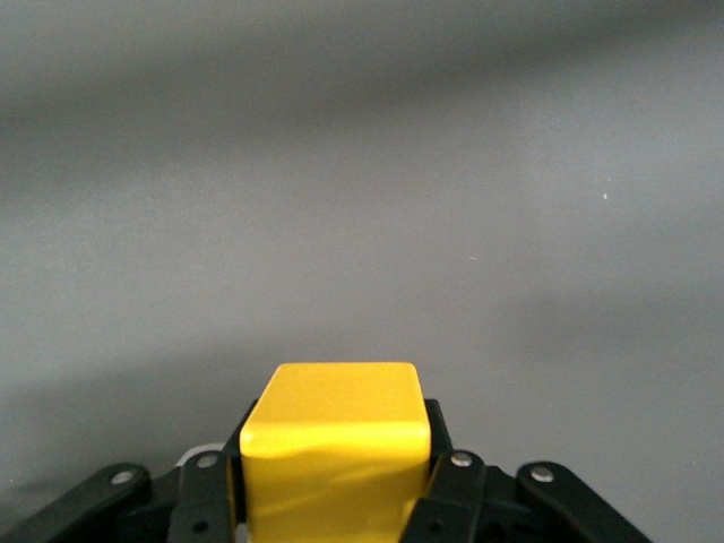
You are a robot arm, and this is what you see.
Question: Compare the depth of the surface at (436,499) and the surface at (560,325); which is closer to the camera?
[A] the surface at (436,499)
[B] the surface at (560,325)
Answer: [A] the surface at (436,499)

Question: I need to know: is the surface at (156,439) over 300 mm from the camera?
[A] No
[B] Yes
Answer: [B] Yes

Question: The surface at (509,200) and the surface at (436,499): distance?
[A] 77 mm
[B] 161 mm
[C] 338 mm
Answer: [C] 338 mm

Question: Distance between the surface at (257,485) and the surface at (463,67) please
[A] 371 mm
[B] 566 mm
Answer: [A] 371 mm

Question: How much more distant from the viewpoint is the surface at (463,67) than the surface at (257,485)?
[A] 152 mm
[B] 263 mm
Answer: [B] 263 mm

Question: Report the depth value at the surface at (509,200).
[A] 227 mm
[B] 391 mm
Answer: [B] 391 mm

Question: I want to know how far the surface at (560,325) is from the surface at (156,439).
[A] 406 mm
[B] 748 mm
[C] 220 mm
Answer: [A] 406 mm

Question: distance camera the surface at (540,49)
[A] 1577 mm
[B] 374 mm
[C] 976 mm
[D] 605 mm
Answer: [B] 374 mm

